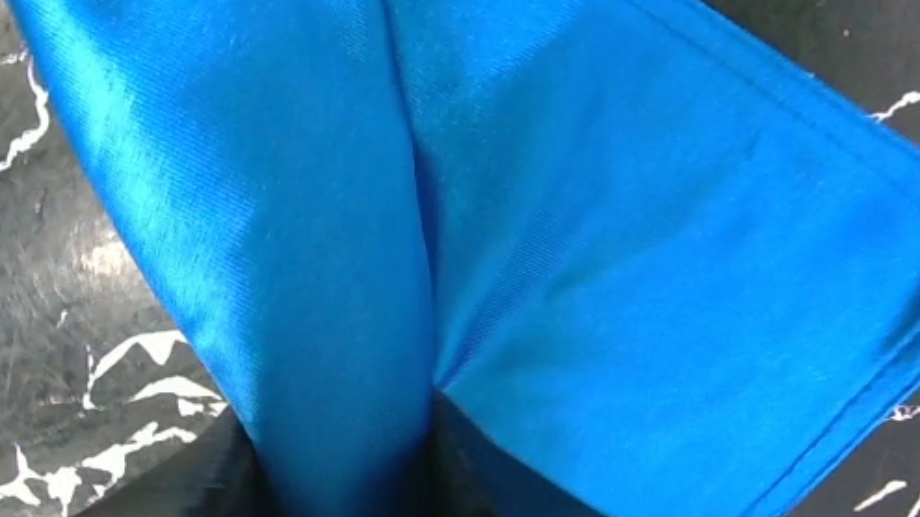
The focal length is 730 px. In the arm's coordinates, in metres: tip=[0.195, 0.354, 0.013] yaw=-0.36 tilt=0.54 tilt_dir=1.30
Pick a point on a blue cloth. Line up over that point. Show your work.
Blue cloth: pixel (456, 155)
Spot straight below the gripper: (346, 402)
Offset right in the picture ≈ 0.021 m
Offset up in the picture ≈ 0.050 m
Picture right, in the arm's axes = (cos(yaw), sin(yaw)) = (cos(-0.36), sin(-0.36)) = (0.936, -0.352)
Picture up, in the arm's axes = (-sin(yaw), cos(yaw)) = (0.352, 0.936)
Move = offset right * picture right + offset up * picture up = 0.021 * (0.936, -0.352) + 0.050 * (0.352, 0.936) = (0.037, 0.039) m
Goal = tip + move = (0.195, 0.354) + (0.037, 0.039) = (0.232, 0.393) m
Length of the move = sqrt(0.037^2 + 0.039^2) = 0.054 m
Already lined up (within 0.02 m)? 0.054 >= 0.02, so no
